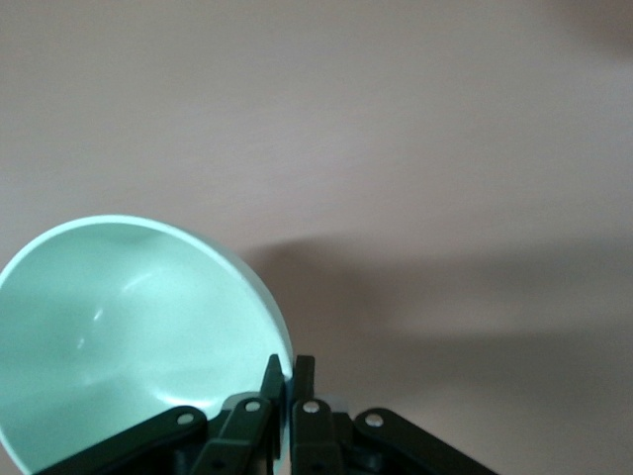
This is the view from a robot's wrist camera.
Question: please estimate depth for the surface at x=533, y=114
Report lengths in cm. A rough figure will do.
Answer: 23

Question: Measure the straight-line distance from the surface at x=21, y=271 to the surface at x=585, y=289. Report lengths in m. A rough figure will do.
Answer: 0.29

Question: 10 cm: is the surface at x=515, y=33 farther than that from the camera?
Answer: yes

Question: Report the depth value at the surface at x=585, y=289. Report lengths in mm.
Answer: 227

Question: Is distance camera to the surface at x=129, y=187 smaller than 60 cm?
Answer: yes

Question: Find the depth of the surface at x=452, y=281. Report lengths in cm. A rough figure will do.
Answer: 24

